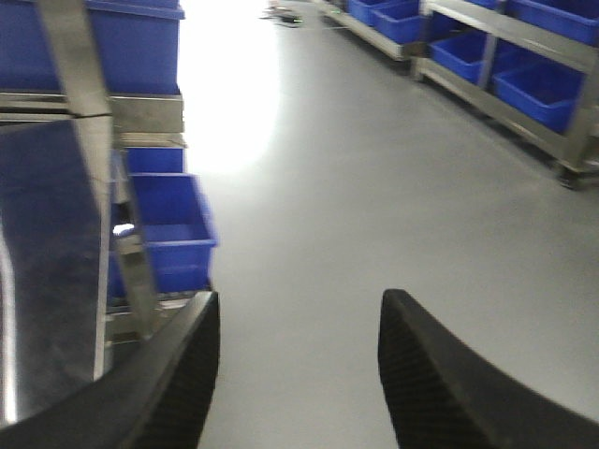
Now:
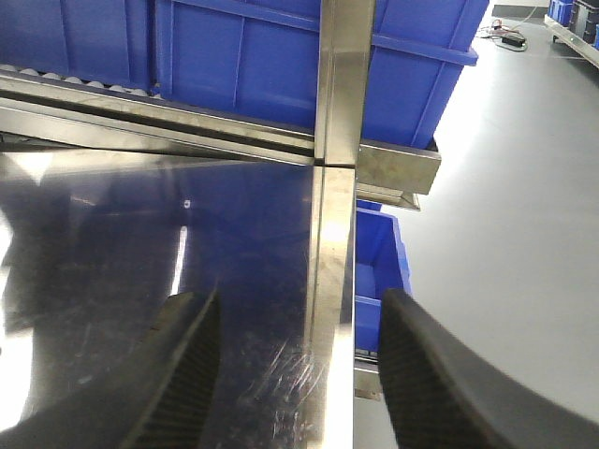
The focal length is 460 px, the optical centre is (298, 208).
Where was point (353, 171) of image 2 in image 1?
[109, 118]
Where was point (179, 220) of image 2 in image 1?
out of view
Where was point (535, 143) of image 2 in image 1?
[318, 102]
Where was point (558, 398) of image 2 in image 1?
[358, 288]
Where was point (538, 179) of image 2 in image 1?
[324, 129]
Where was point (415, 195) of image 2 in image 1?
[179, 136]
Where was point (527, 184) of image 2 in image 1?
[316, 136]
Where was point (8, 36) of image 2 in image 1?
out of view
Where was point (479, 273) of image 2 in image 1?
[288, 214]
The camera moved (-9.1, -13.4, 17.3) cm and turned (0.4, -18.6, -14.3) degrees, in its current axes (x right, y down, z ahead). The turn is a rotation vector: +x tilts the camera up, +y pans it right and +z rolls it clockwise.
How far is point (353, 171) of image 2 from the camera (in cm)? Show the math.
Match in image 1: (109, 118)
Lens distortion: small
Without the rotation = (109, 118) rotated by (-0.4, 18.6, 14.3) degrees = (292, 104)
Disparity in y = 104 - 171 = -67 px
Pixels from centre = 104 - 208 = -104 px
Depth = (focal length * move down - pixels from centre * move ahead) / disparity = (460 * (-13.4) - (-104) * 17.3) / (-67) = (-6164 - (-1799.2)) / (-67) = -4364.8 / (-67) = 65.1 cm
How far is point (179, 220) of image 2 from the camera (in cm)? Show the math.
Match in image 1: out of view, so can't triangulate
Depth by eye: about 55.4 cm
